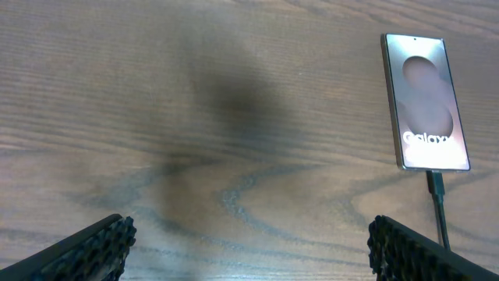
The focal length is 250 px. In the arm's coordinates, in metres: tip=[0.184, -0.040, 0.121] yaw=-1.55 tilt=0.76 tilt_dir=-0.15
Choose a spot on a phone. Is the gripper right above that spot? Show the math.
Phone: pixel (429, 136)
Going straight down, the gripper lands at: (225, 222)
Gap right in the picture ≈ 0.216 m
Gap up in the picture ≈ 0.090 m
Picture right, in the arm's axes = (cos(yaw), sin(yaw)) = (cos(-1.55), sin(-1.55)) = (0.021, -1.000)
Picture up, in the arm's axes = (-sin(yaw), cos(yaw)) = (1.000, 0.021)
Move = gap right × picture right + gap up × picture up = 0.216 × (0.021, -1.000) + 0.090 × (1.000, 0.021) = (0.095, -0.214) m
New position = tip + move = (0.184, -0.040) + (0.095, -0.214) = (0.279, -0.254) m
Distance to move = √(0.095² + (-0.214)²) = 0.234 m
Lined up (within 0.02 m)? 0.234 ≥ 0.02, so no
